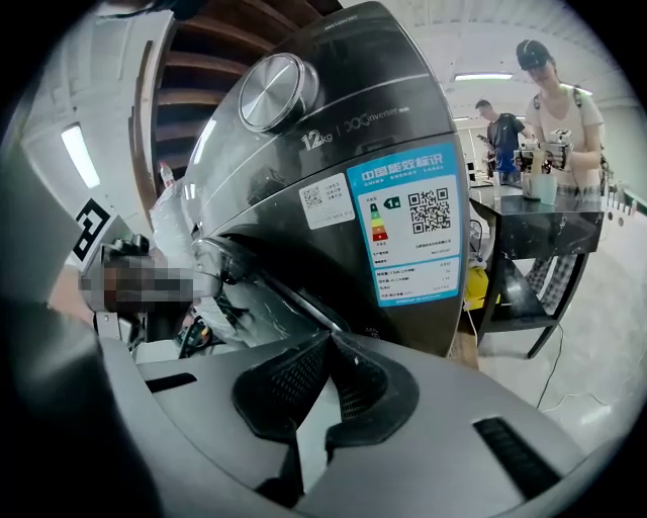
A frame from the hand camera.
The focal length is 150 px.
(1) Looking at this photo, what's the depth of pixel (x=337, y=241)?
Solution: Around 4.6 inches.
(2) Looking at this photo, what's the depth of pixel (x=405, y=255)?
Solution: Around 3.9 inches.
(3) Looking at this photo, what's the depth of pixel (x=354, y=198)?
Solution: Around 3.8 inches.
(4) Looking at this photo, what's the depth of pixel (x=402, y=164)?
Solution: Around 3.0 inches.
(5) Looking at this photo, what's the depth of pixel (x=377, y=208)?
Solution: Around 3.7 inches.
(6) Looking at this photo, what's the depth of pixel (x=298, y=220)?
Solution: Around 4.8 inches.
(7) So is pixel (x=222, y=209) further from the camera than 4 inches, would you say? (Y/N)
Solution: Y.
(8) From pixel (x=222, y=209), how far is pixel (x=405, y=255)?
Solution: Around 8.3 inches.
